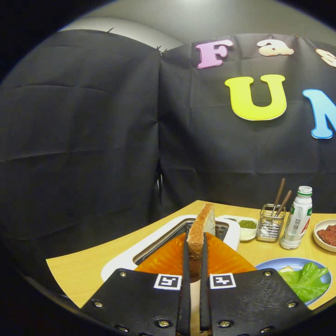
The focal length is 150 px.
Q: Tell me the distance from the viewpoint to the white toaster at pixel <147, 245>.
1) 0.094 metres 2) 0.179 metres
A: 2
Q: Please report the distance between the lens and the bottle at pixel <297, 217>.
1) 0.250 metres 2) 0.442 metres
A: 1
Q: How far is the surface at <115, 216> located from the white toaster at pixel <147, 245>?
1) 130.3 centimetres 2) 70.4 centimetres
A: 2
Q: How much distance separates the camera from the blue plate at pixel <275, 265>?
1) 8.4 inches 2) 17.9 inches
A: 1
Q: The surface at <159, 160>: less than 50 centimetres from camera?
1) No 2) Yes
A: 1
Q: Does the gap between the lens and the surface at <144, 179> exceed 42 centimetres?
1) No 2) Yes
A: 2
